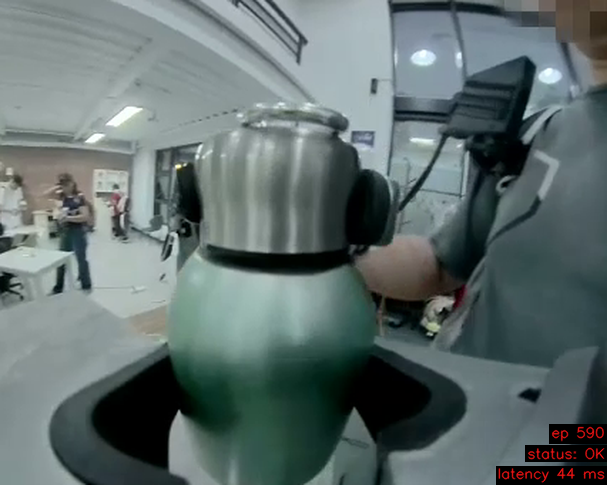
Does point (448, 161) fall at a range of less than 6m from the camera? Yes
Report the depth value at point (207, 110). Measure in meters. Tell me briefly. 3.1m, roughly.
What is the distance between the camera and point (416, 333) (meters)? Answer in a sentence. Its depth is about 2.3m.
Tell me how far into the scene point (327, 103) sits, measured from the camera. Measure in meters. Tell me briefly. About 2.6m.
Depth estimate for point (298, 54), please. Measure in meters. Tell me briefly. 2.5m or so.
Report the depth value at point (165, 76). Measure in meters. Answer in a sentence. That's 1.8m.
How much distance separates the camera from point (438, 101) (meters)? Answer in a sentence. I'd estimate 2.2m.
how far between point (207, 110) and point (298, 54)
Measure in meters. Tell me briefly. Somewhere around 1.7m.
